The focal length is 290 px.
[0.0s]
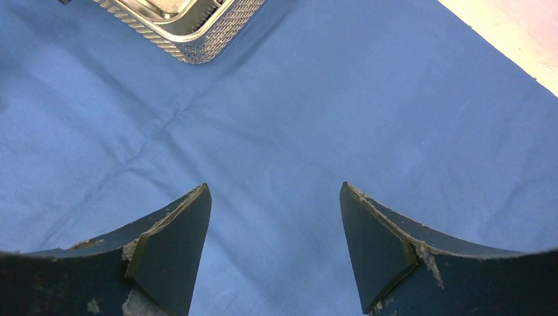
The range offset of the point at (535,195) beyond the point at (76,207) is 4.2 cm.
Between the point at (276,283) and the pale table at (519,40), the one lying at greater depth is the pale table at (519,40).
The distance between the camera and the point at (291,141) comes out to 31.0 cm.
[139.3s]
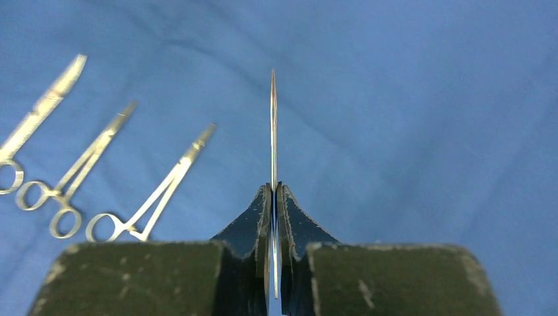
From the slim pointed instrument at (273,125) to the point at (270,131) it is 0.6 cm.
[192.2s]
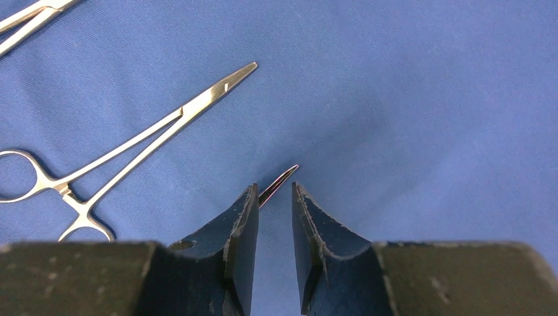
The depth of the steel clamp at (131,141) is 13.8 cm.
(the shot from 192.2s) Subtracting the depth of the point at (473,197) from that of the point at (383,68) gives -2.9 cm.
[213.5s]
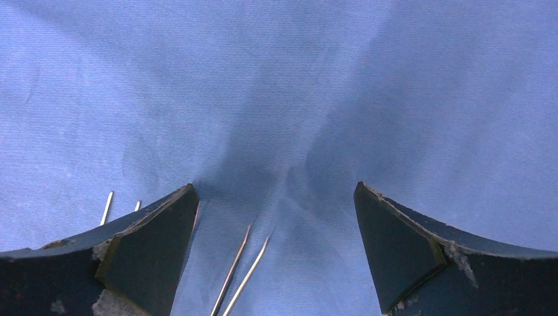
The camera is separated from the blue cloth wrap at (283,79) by 14.4 cm.
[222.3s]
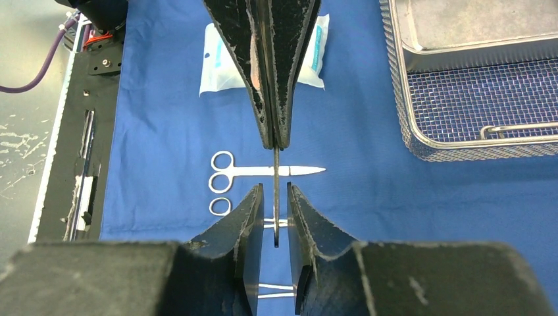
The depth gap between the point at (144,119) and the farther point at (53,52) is 7.4 cm.
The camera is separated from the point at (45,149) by 40.2 cm.
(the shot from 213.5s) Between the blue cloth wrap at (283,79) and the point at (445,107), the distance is 8.9 cm.
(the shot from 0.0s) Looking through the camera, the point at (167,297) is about 9.1 cm away.
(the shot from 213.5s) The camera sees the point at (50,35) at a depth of 13.3 cm.
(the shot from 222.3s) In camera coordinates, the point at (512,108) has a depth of 29.9 cm.
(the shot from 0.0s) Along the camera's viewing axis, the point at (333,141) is 31.4 cm out.
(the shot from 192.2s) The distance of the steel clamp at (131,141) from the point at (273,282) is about 11.2 cm.
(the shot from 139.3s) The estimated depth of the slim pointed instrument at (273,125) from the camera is 24.5 cm.
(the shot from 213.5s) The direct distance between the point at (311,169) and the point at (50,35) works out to 14.2 cm.
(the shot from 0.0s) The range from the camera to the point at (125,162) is 29.0 cm.
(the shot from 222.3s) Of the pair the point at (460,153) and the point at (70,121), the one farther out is the point at (70,121).
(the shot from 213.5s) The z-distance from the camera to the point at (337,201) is 15.9 cm.
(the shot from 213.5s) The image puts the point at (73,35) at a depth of 13.3 cm.
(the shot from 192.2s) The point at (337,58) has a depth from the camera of 14.9 cm.
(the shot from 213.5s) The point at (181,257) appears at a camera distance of 12.6 cm.
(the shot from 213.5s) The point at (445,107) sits 15.2 cm from the camera.
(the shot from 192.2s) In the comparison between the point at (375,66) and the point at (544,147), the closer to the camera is the point at (375,66).
